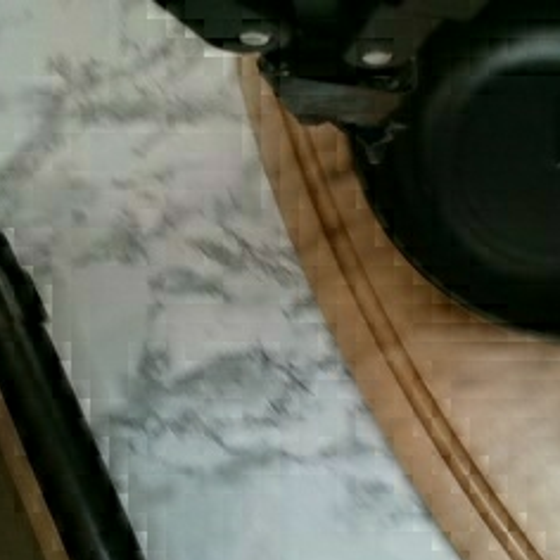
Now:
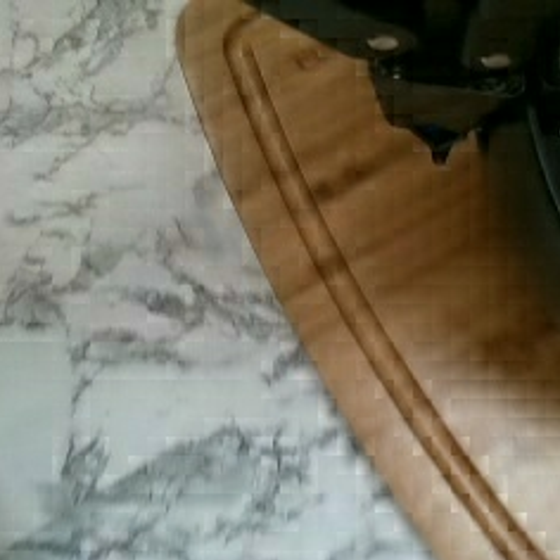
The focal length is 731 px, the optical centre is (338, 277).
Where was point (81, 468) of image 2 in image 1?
[153, 369]
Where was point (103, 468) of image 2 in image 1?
[167, 369]
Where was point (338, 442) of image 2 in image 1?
[334, 367]
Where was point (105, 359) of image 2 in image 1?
[174, 290]
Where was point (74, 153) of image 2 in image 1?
[161, 135]
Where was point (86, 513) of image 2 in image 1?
[153, 401]
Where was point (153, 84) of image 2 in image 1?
[218, 87]
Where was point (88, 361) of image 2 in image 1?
[162, 290]
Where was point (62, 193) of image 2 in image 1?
[151, 165]
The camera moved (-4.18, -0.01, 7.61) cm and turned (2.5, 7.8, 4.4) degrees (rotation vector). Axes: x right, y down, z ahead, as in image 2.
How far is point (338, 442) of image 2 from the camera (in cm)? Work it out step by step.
In image 1: (334, 367)
Lens distortion: small
Corrected for the turn = (334, 367) rotated by (-2.5, -7.8, -4.4) degrees = (242, 405)
Parallax in x = 242 - 338 = -96 px
Pixels from centre = 242 - 338 = -96 px
Depth = (focal length * move right - pixels from centre * move ahead) / parallax = (731 * (-4.18) - (-96) * 7.61) / (-96) = (-3055.58 - (-730.56)) / (-96) = -2325.02 / (-96) = 24.2 cm
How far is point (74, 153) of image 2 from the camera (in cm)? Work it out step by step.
In image 1: (161, 135)
Lens distortion: small
Corrected for the turn = (161, 135) rotated by (-2.5, -7.8, -4.4) degrees = (43, 181)
Parallax in x = 43 - 74 = -31 px
Pixels from centre = 43 - 338 = -295 px
Depth = (focal length * move right - pixels from centre * move ahead) / parallax = (731 * (-4.18) - (-295) * 7.61) / (-31) = (-3055.58 - (-2244.95)) / (-31) = -810.63 / (-31) = 26.1 cm
